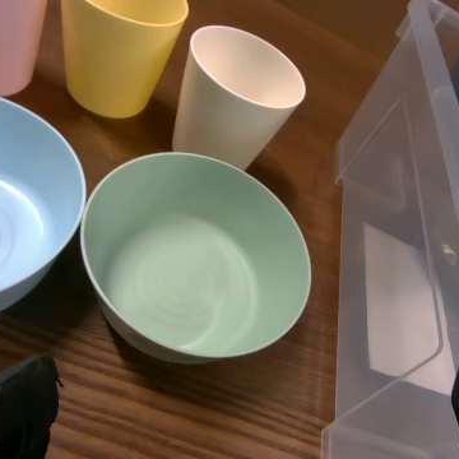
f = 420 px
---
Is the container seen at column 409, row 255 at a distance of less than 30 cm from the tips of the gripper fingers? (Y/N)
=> Y
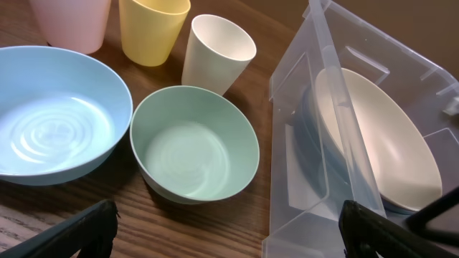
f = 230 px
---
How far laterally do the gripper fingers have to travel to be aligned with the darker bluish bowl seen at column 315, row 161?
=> Right by 7.1 cm
